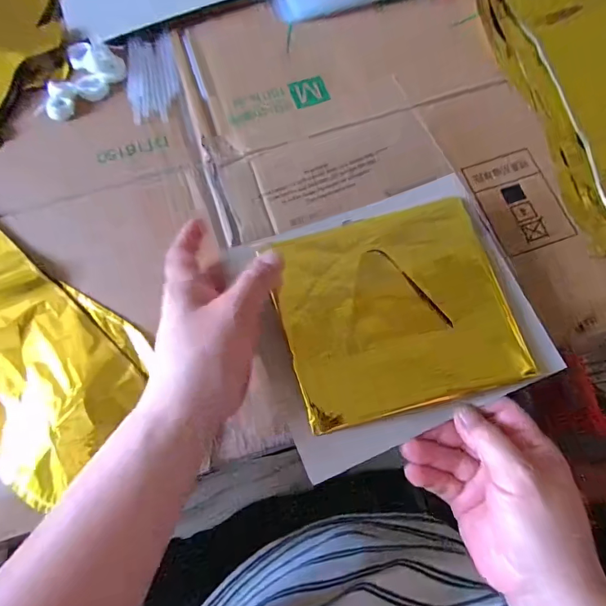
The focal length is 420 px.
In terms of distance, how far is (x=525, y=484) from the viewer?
0.231m

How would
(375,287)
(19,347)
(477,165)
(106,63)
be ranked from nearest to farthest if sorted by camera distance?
1. (375,287)
2. (19,347)
3. (477,165)
4. (106,63)

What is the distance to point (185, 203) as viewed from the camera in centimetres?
36.1

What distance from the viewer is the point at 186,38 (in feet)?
1.380

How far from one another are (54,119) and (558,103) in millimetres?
464

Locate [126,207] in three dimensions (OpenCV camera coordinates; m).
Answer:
(-0.150, -0.081, 0.357)

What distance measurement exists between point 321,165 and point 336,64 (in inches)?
4.61

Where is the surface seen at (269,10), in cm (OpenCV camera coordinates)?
(-3.4, -29.9, 43.0)

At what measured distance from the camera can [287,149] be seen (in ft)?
1.234

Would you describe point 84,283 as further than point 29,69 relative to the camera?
No

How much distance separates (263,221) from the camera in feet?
1.169

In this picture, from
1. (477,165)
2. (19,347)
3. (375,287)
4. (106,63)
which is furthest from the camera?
(106,63)

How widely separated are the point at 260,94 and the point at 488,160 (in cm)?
21.8

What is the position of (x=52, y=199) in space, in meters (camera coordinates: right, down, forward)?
(-0.216, -0.089, 0.363)

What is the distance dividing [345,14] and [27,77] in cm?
31.5

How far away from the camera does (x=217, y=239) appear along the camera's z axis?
348mm

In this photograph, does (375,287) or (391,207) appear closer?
(375,287)

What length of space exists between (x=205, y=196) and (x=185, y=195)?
0.017m

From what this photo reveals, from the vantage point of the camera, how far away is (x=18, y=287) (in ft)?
1.080

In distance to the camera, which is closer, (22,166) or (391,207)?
(391,207)

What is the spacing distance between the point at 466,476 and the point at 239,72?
0.398 meters

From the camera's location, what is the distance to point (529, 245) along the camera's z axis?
0.348 meters

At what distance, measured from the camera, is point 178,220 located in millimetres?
355
